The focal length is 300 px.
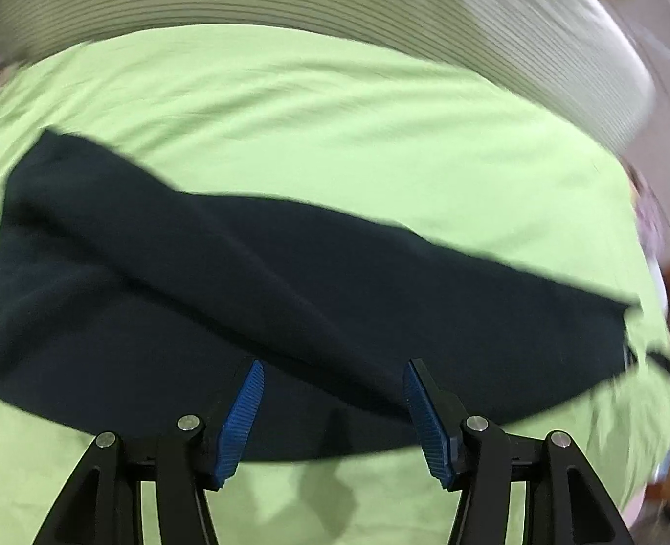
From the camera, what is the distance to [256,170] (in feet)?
0.763

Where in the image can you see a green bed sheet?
(289, 119)

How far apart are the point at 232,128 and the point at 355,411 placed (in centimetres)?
24.5

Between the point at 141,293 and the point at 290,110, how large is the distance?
0.672 ft

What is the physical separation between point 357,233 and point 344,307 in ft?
0.184

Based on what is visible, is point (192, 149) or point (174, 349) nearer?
point (174, 349)

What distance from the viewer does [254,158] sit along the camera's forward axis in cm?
23.5

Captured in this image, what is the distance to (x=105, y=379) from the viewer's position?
14.7 centimetres

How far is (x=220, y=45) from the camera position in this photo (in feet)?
0.825

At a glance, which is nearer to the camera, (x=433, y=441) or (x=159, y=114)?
(x=433, y=441)

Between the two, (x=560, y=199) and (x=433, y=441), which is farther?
(x=560, y=199)

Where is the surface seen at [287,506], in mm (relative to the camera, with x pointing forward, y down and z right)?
(145, 144, -30)

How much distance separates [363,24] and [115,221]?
33.6cm

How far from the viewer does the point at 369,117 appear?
0.278 meters

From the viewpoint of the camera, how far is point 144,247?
0.166 m

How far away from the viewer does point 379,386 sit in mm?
178

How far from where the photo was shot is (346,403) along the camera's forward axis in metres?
0.176

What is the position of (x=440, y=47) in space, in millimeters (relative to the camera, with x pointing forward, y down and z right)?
(293, -290, 134)
